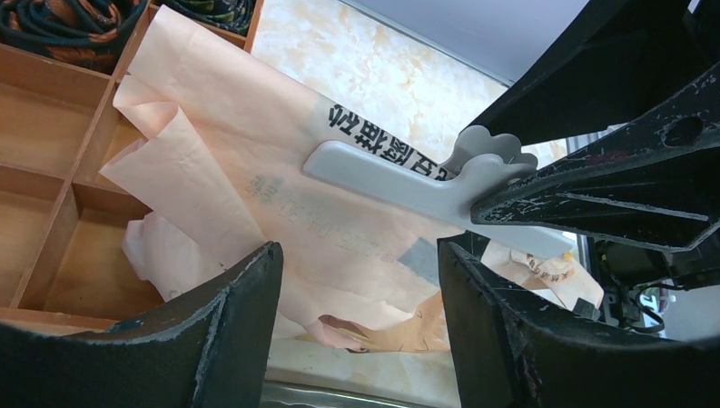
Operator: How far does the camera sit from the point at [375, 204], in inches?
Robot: 6.3 inches
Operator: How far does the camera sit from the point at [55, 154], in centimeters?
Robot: 29.1 centimeters
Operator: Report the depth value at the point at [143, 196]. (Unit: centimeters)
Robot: 12.5 centimeters
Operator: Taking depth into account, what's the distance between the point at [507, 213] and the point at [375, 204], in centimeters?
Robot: 5.2 centimeters
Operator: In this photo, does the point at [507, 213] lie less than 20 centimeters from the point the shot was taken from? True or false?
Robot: true
